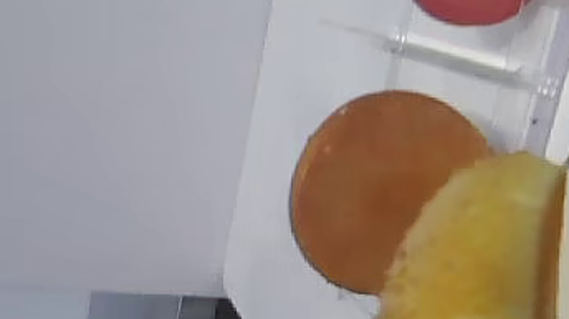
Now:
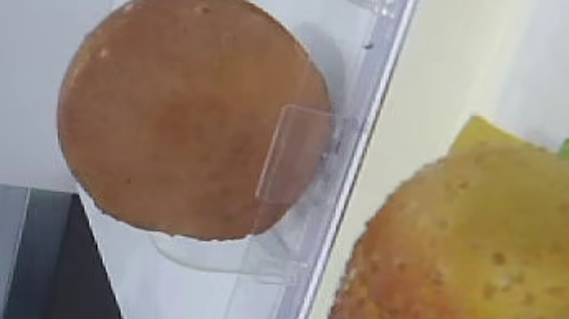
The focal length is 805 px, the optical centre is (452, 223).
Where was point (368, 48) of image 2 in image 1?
[533, 123]
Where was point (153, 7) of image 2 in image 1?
[362, 109]
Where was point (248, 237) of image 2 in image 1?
hidden
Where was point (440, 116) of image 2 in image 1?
out of view
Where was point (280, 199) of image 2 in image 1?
hidden
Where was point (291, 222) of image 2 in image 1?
hidden
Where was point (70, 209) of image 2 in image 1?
[216, 312]
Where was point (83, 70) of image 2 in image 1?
[312, 164]
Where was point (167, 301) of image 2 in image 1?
out of view
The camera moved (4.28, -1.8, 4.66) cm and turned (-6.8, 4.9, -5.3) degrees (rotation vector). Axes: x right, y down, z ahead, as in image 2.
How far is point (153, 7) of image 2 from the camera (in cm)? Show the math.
Same point in image 1: (362, 109)
Lens distortion: small
With the camera's turn undone = (362, 109) rotated by (6.8, -4.9, 5.3) degrees = (304, -4)
Parallax in x = 304 − 153 = 151 px
Pixels from centre = 304 − 452 = -148 px
Depth = (focal length × move right − pixels from centre × move ahead) ÷ parallax = (805 × 4.28 − (-148) × 4.66) ÷ 151 = (3445.4 − (-689.68)) ÷ 151 = 4135.08 ÷ 151 = 27.4 cm
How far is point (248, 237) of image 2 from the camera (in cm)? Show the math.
Same point in image 1: hidden, so can't triangulate
Depth by eye ≈ 32.7 cm
